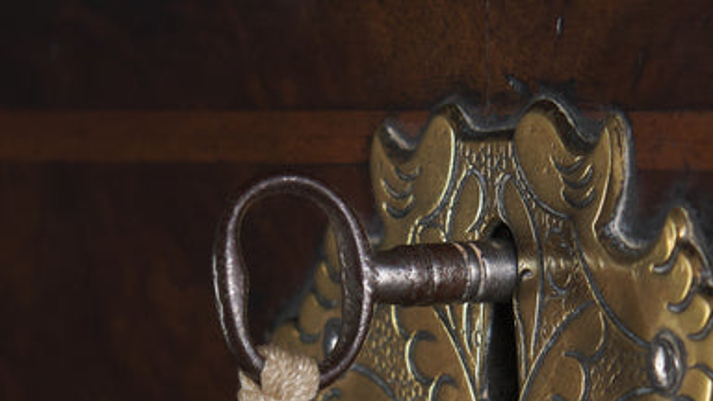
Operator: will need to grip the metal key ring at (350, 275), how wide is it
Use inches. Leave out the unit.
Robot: 1.1
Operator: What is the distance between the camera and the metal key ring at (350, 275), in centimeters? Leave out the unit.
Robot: 27.4
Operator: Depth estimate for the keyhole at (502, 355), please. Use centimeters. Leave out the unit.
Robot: 30.3
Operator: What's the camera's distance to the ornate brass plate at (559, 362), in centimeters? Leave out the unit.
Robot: 28.7
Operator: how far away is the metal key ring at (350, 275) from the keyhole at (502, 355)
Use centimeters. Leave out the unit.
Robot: 3.7
